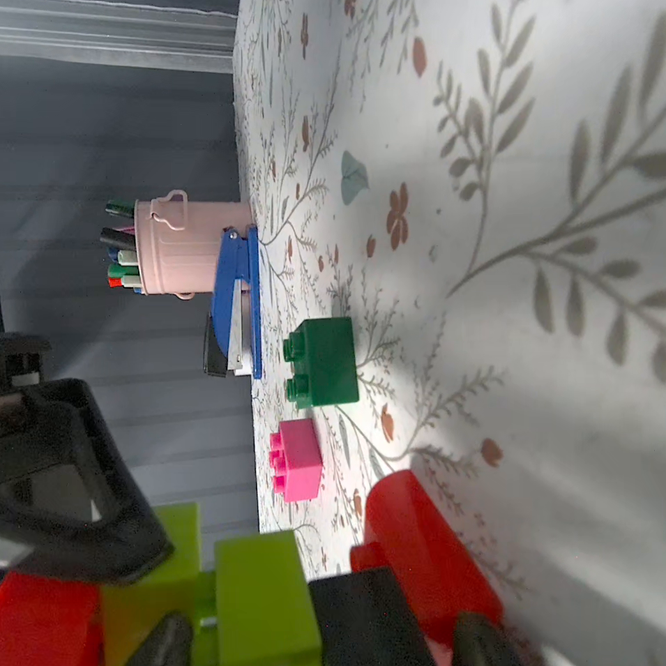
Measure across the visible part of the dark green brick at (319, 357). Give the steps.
Actual size ≈ 3.1 cm
Edge pixels: (316, 319), (323, 405)
Apparent size = √((323 - 316)² + (405 - 319)²) = 86 px
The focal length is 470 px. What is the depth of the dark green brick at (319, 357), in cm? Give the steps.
Distance from the camera = focal length × actual size / apparent size = 470 × 3.1 / 86 = 16.9 cm
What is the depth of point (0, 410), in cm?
13.7
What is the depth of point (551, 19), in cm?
7.4
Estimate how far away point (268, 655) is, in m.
0.082
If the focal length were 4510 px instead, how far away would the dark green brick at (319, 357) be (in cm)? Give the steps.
Distance from the camera = focal length × actual size / apparent size = 4510 × 3.1 / 86 = 162.6 cm
